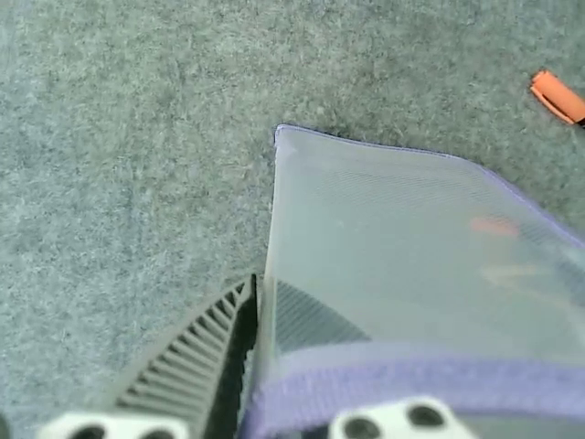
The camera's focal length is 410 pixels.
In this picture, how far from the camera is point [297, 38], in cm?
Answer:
roughly 26.9 cm
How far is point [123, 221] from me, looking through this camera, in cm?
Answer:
roughly 25.8 cm
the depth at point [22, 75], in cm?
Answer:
roughly 25.6 cm
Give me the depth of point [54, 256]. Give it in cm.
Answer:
roughly 25.5 cm
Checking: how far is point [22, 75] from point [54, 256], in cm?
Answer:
roughly 11.4 cm
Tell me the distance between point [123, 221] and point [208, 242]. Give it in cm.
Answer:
roughly 5.4 cm
